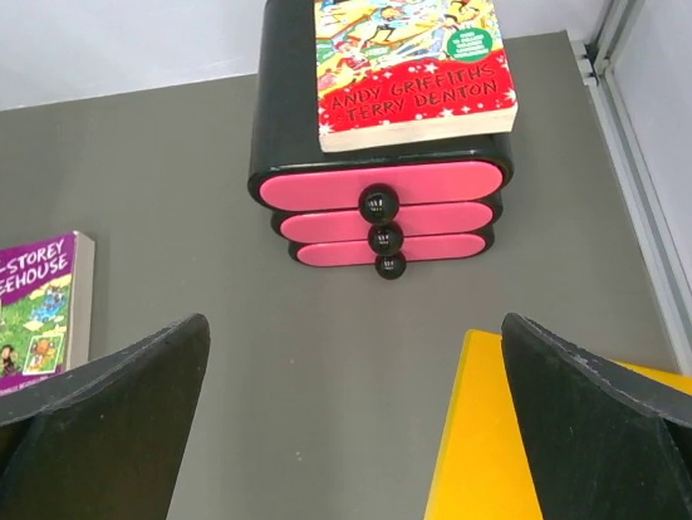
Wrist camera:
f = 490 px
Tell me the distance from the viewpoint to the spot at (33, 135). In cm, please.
65.1
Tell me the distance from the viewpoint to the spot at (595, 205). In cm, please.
49.5
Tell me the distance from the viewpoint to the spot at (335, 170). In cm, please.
34.6
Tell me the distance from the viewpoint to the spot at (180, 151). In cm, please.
60.3
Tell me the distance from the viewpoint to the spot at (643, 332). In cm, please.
44.0
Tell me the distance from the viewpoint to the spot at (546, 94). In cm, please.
55.5
